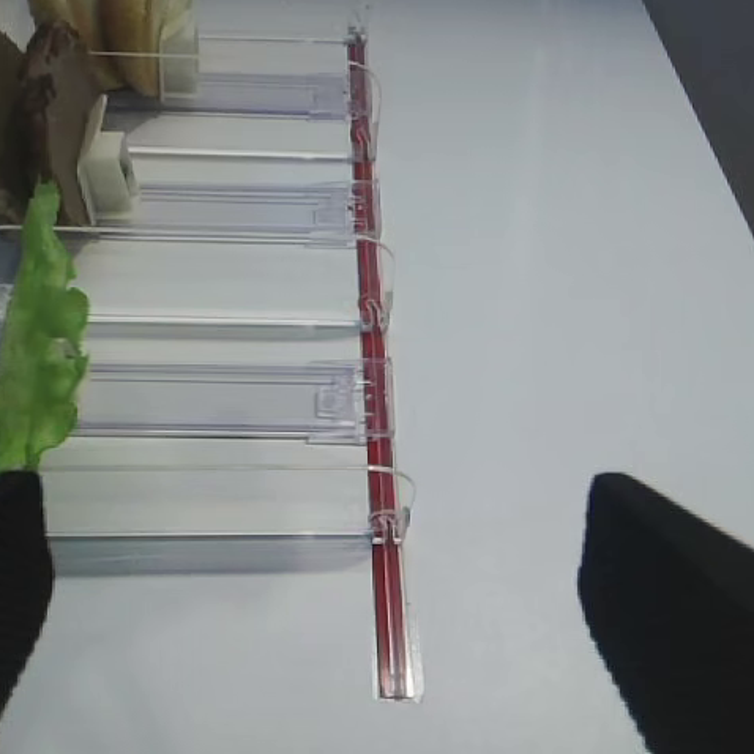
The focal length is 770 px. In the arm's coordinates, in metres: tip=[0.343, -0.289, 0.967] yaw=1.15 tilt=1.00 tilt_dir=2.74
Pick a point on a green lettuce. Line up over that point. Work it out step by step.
Green lettuce: at (41, 363)
Where the gripper would land: (330, 716)
Error right in the picture: about -0.089 m
Error up in the picture: about 0.087 m
Picture right, in the arm's axes = (cos(yaw), sin(yaw)) = (cos(1.15), sin(1.15)) = (0.408, 0.913)
Picture up, in the arm's axes = (-sin(yaw), cos(yaw)) = (-0.913, 0.408)
Move = error right * picture right + error up * picture up = -0.089 * (0.408, 0.913) + 0.087 * (-0.913, 0.408) = (-0.116, -0.046) m
New position = tip + move = (0.343, -0.289) + (-0.116, -0.046) = (0.227, -0.335) m
Distance to move = sqrt((-0.116)^2 + (-0.046)^2) = 0.125 m
Already lined up (within 0.02 m)? 0.125 >= 0.02, so no
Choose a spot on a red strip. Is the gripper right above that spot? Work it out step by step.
Red strip: at (388, 587)
Where the gripper would land: (330, 716)
Error right in the picture: about 0.022 m
Error up in the picture: about 0.044 m
Picture right, in the arm's axes = (cos(yaw), sin(yaw)) = (cos(1.15), sin(1.15)) = (0.408, 0.913)
Picture up, in the arm's axes = (-sin(yaw), cos(yaw)) = (-0.913, 0.408)
Move = error right * picture right + error up * picture up = 0.022 * (0.408, 0.913) + 0.044 * (-0.913, 0.408) = (-0.031, 0.038) m
New position = tip + move = (0.343, -0.289) + (-0.031, 0.038) = (0.312, -0.251) m
Distance to move = sqrt((-0.031)^2 + 0.038^2) = 0.049 m
Lined up (within 0.02 m)? 0.049 >= 0.02, so no
